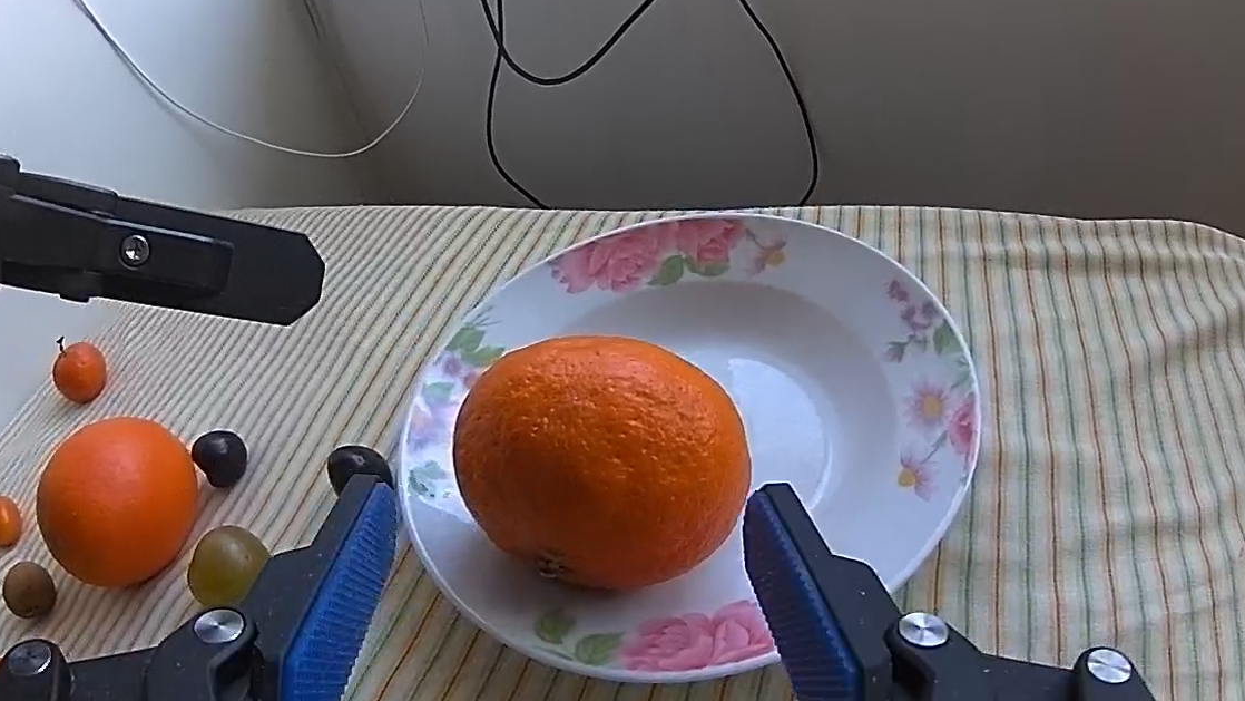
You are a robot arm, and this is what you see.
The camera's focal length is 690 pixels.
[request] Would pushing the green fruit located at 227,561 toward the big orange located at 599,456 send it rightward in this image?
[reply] yes
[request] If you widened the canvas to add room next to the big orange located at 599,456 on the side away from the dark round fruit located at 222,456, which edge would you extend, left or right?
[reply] right
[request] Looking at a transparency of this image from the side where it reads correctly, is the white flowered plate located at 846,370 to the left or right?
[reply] right
